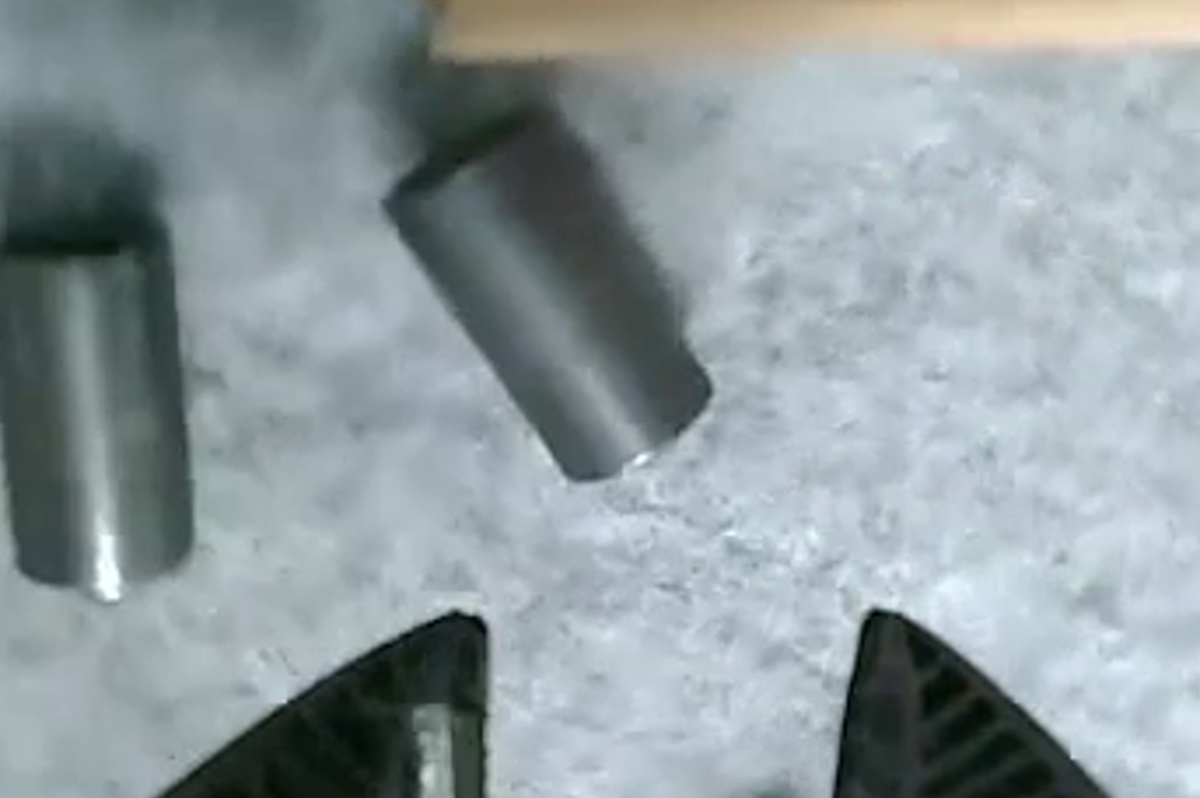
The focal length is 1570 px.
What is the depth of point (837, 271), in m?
0.16
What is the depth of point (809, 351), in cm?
16.6
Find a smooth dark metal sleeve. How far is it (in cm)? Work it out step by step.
Location: (82, 313)
Endpoints: (73, 239), (109, 598)
Size in the image = sqrt((109 - 73)^2 + (598 - 239)^2) = 361 px
Physical size: about 3.5 cm
Distance from the camera = focal length * physical size / size in the image = 1570 * 3.5 / 361 = 15.2 cm
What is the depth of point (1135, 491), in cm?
17.3
